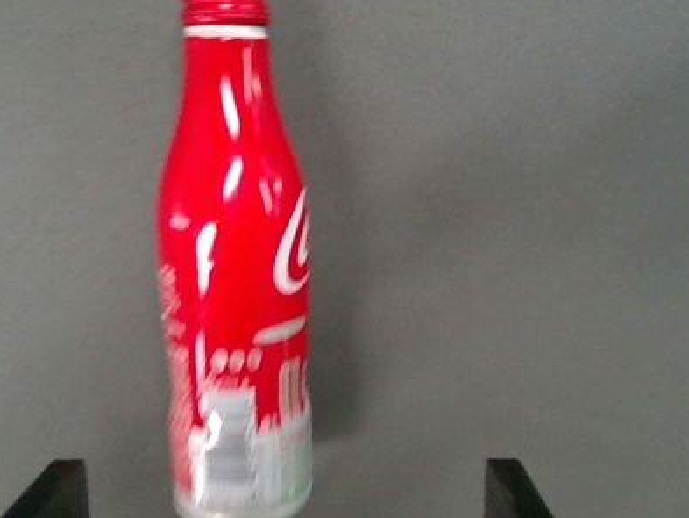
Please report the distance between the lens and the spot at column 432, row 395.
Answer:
27 cm
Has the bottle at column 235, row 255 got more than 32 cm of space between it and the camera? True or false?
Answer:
False
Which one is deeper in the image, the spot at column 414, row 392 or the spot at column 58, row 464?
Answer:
The spot at column 414, row 392
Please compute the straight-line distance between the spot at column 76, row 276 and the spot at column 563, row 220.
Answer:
19 cm
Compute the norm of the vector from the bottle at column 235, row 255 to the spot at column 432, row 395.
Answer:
12 cm
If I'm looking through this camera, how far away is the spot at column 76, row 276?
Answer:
25 cm
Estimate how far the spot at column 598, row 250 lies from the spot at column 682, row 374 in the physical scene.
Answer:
7 cm
